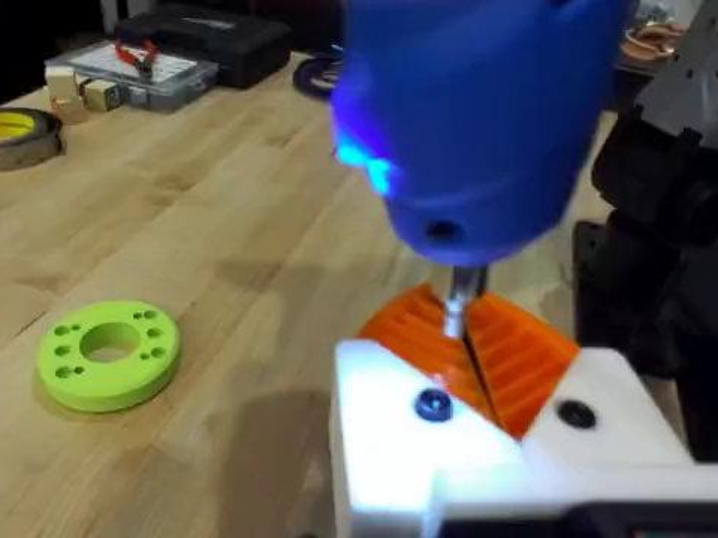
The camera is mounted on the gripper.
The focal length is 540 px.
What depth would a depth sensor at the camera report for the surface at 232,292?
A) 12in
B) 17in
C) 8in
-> B
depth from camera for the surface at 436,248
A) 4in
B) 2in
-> A
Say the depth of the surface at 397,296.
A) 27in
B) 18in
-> B
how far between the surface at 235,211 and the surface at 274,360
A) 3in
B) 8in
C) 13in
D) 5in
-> B
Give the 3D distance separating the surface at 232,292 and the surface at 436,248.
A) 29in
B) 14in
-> B
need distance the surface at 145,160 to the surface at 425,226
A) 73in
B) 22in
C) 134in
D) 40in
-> B
